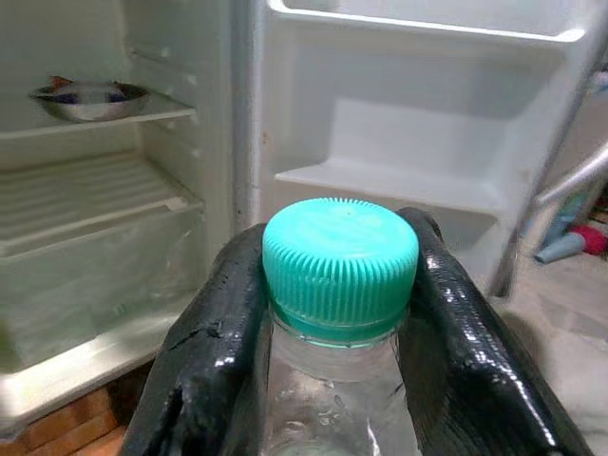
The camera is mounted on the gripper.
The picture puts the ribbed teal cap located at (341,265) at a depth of 6.4 cm.
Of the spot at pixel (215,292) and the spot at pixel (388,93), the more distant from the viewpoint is the spot at pixel (388,93).
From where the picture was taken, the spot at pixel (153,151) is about 84.5 cm away.
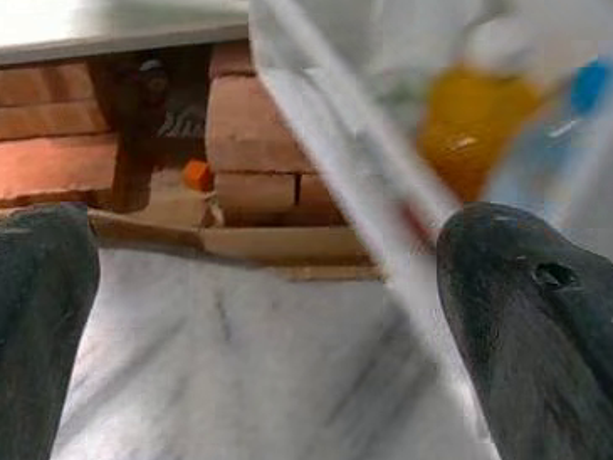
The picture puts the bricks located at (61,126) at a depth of 88.5 cm.
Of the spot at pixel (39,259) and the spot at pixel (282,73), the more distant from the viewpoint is the spot at pixel (282,73).
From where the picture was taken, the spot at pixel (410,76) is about 48.4 cm away.
